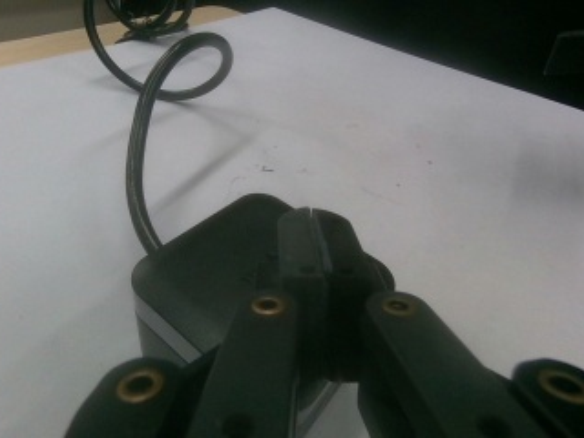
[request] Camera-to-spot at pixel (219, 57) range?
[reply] approx. 374 millimetres
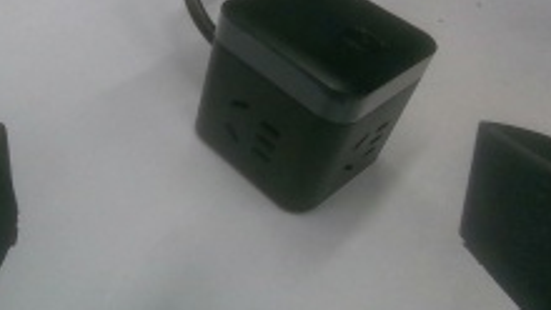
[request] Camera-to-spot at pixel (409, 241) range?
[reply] approx. 208 millimetres
